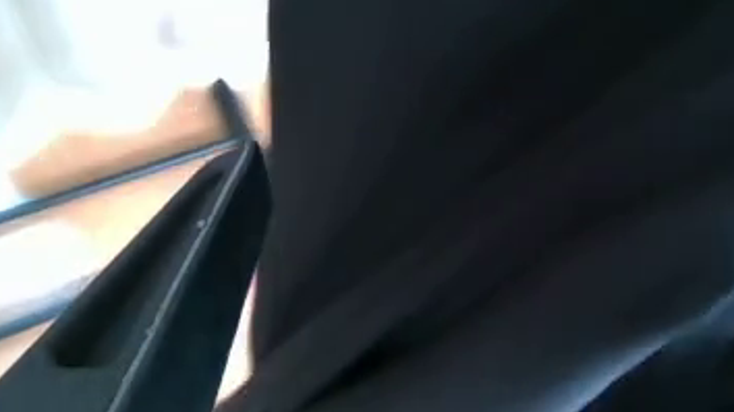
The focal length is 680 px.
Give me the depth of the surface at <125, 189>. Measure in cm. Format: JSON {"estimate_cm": 113.4}
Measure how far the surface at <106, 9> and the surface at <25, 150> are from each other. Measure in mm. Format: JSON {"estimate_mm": 327}
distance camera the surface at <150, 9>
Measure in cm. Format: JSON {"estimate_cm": 95.2}
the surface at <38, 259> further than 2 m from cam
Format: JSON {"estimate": false}
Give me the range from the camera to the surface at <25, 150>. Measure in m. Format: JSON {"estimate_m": 1.125}
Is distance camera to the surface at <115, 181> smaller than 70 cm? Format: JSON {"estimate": false}
